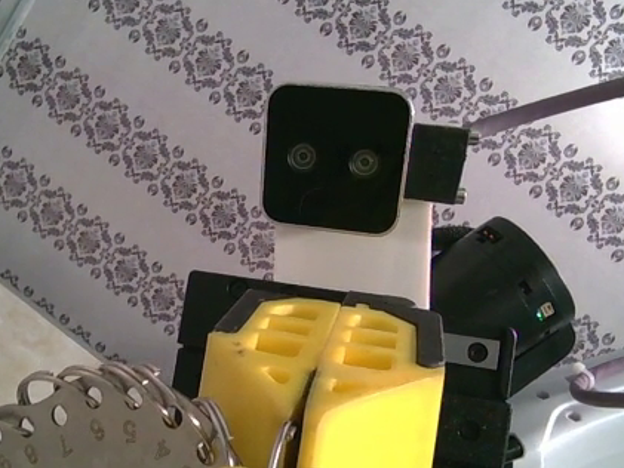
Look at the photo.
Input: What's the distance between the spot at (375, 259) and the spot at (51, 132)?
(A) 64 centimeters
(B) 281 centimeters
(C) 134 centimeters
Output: A
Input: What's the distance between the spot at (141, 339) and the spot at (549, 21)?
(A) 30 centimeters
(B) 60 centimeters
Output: B
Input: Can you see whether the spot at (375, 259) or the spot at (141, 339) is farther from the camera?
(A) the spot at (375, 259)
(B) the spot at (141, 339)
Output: B
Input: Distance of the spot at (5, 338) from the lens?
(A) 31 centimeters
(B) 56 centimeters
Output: B
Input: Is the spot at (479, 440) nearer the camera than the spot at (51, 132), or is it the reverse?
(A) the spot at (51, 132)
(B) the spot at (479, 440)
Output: B
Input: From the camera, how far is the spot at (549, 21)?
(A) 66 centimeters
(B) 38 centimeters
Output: A
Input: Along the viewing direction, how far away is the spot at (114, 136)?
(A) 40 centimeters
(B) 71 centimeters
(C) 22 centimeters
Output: B
